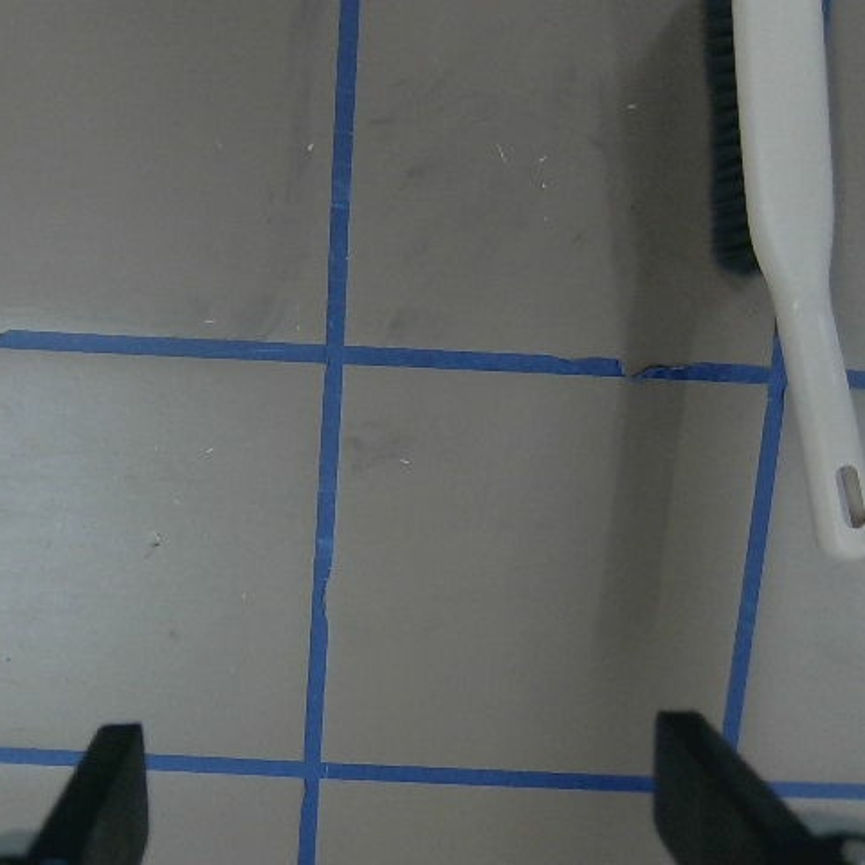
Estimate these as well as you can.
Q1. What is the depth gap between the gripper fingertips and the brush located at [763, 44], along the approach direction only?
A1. 9.3 inches

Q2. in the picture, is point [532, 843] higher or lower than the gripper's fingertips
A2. lower

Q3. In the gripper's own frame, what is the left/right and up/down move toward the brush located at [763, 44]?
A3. right by 7.0 inches and up by 8.3 inches

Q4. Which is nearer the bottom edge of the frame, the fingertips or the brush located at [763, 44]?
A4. the fingertips

